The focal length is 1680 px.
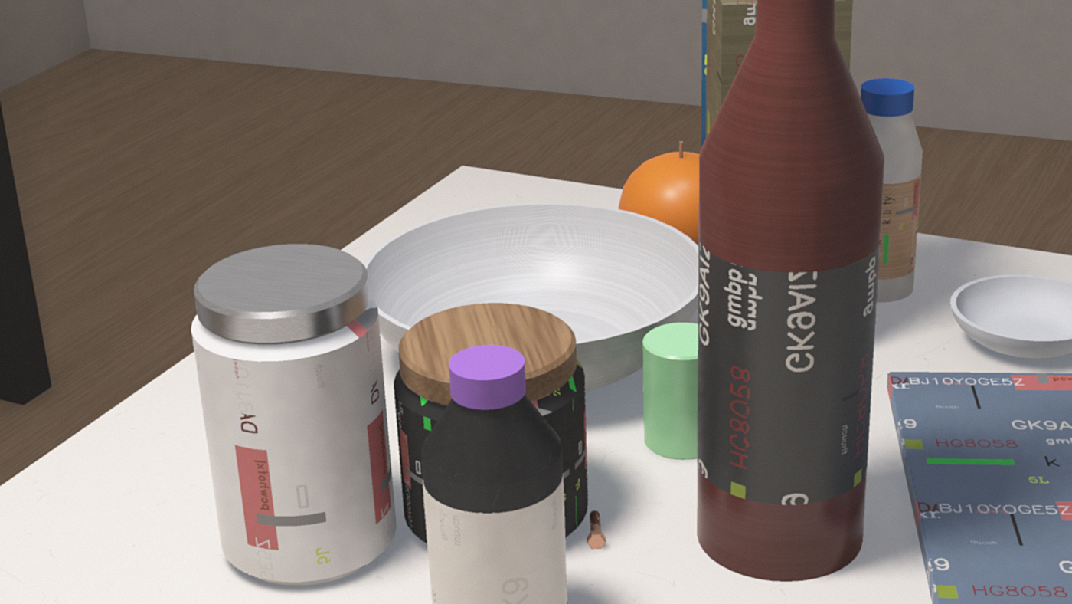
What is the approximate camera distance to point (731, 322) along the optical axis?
70.0 cm

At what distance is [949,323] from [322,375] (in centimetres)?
41.7

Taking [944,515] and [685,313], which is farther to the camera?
[685,313]

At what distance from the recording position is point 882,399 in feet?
2.915

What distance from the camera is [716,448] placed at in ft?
2.406

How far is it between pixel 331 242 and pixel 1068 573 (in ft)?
8.690

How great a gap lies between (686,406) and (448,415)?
19.2cm

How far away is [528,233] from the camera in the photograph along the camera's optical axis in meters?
1.004

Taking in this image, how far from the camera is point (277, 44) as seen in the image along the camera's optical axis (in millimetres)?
4319

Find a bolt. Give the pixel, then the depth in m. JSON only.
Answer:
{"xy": [596, 532], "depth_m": 0.770}

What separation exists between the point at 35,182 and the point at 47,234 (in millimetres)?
318

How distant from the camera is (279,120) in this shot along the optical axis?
12.982 ft

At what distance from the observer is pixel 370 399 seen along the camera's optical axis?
0.732 m

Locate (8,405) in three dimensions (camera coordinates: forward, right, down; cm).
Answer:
(273.0, -85.7, 16.7)

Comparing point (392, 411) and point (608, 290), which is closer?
point (392, 411)

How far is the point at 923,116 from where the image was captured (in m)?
3.752

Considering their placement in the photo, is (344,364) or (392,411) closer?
(344,364)

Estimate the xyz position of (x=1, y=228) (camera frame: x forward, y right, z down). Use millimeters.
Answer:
(2612, -830, -115)
